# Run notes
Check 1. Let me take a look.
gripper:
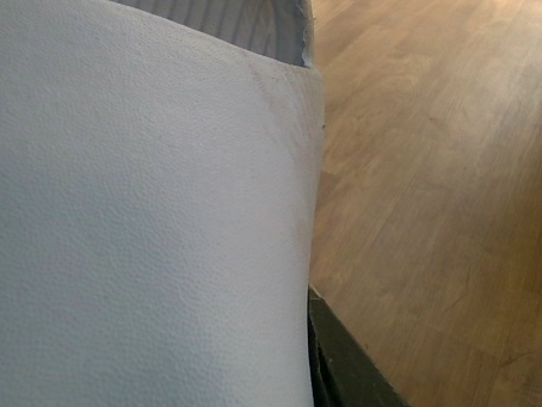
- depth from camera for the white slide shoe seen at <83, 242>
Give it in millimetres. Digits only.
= 58
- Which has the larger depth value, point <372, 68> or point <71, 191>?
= point <372, 68>
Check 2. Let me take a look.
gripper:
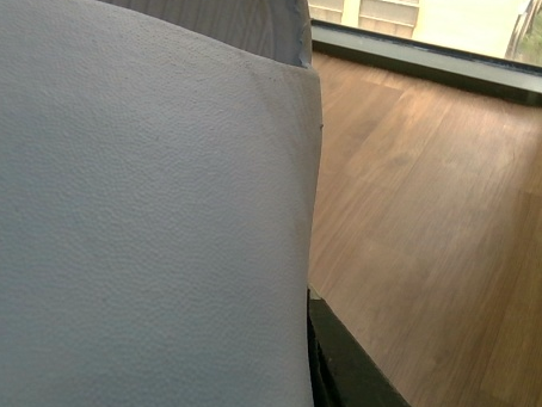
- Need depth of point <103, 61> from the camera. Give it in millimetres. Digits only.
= 65
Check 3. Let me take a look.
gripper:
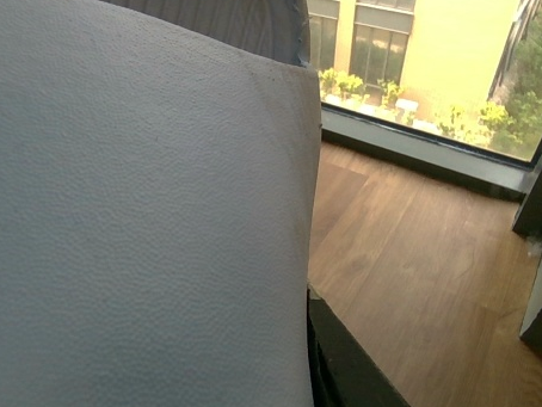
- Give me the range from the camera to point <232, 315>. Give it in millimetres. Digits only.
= 65
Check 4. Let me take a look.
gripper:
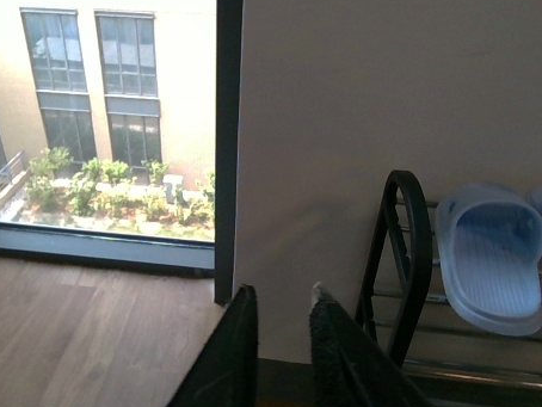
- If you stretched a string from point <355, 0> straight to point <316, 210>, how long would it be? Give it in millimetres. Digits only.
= 259
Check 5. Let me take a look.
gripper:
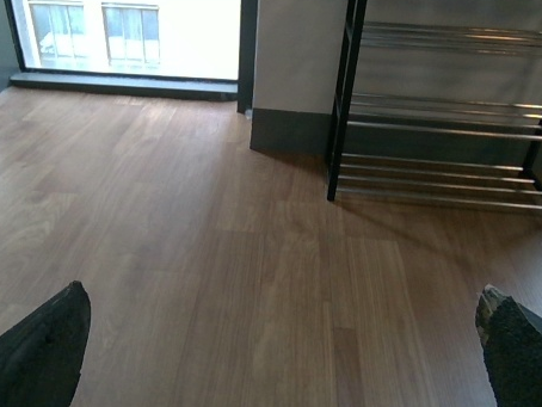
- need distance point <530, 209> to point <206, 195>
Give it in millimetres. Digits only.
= 692
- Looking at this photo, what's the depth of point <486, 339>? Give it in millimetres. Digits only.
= 97
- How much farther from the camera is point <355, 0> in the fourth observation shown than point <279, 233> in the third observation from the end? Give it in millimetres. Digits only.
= 411
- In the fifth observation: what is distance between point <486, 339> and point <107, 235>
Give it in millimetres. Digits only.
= 881
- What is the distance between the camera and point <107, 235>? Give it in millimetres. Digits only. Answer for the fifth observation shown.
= 901
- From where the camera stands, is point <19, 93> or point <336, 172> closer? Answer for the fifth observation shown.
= point <336, 172>
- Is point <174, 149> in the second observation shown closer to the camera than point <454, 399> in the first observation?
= yes
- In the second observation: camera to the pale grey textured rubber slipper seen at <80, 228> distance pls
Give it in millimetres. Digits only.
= 59
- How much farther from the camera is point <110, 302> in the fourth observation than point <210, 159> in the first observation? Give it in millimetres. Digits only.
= 986
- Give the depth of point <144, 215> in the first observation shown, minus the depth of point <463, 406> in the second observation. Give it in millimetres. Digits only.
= -500
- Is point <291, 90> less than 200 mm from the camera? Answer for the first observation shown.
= yes
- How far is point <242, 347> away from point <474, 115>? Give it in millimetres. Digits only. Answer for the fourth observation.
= 540
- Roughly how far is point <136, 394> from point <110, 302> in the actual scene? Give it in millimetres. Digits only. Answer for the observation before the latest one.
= 257
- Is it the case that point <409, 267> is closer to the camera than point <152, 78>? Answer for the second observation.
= no
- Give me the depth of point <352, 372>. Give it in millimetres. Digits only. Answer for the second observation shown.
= 72
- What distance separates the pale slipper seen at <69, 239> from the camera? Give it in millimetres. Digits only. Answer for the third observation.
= 59
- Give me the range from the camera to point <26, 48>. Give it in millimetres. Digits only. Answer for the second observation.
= 64
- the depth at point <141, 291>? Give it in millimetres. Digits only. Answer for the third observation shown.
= 59
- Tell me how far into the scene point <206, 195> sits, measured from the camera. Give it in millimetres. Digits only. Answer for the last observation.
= 1041
